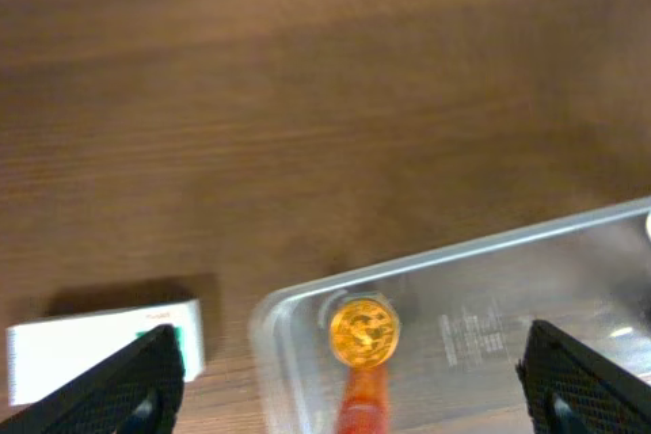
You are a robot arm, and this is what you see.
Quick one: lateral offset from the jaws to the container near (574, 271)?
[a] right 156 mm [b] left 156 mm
[a]
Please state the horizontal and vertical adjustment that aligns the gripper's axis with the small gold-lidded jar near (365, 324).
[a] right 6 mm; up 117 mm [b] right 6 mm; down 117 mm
[b]
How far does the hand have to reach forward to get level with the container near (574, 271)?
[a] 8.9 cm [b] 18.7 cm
[b]
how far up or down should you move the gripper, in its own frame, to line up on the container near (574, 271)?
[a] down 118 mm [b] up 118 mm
[a]
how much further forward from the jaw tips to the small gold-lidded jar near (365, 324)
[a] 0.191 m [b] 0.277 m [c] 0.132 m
[c]
